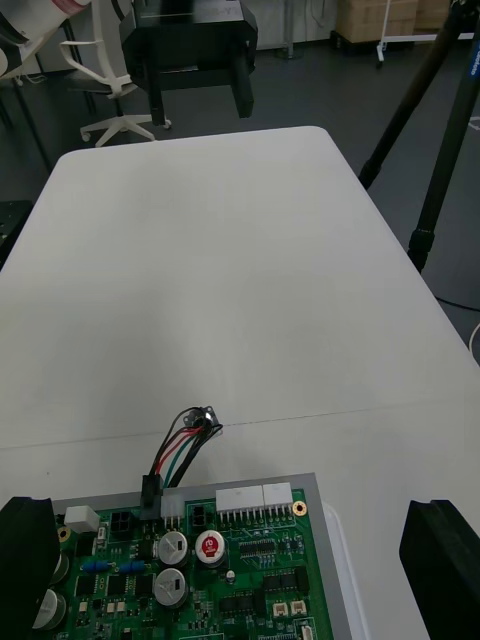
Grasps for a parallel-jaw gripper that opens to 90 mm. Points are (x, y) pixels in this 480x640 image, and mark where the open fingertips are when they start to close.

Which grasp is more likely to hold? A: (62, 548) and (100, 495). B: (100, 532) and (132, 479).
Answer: A

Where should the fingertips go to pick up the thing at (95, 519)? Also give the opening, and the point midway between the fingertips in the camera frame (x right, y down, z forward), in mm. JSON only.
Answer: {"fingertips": [[77, 553], [103, 497]], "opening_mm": 35, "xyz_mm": [-95, 134, 257]}

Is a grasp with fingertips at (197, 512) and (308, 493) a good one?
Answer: No

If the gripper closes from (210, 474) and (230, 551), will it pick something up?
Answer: No

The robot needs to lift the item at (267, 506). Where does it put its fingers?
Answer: [[243, 462], [264, 547]]

